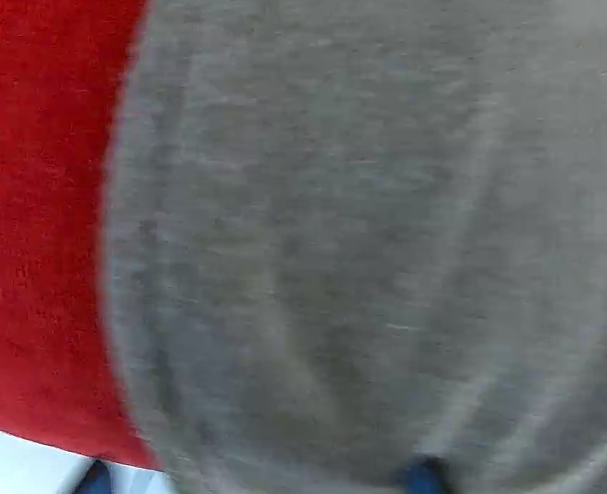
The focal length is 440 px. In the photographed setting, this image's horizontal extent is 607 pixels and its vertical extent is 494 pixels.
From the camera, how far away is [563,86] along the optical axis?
0.288 feet

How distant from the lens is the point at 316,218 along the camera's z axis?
0.09 m

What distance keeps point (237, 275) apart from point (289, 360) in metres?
0.02

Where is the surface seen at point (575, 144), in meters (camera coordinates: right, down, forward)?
(0.065, -0.028, 0.090)

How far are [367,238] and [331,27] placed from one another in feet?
0.14

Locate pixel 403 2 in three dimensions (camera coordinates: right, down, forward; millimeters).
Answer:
(21, -52, 80)

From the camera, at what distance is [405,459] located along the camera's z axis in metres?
0.10

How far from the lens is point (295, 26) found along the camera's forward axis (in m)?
0.08

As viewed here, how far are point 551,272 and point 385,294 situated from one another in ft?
0.14

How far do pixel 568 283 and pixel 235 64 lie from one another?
0.09 metres

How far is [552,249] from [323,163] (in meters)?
0.06

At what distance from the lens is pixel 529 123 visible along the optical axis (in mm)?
88

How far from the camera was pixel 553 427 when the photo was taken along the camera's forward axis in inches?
3.91

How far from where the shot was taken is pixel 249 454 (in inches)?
3.72

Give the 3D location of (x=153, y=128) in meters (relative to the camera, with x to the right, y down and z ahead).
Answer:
(-0.028, -0.024, 0.081)

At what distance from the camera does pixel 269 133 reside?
8.2cm

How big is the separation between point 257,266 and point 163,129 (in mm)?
33

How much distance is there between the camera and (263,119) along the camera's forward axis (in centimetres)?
8.1
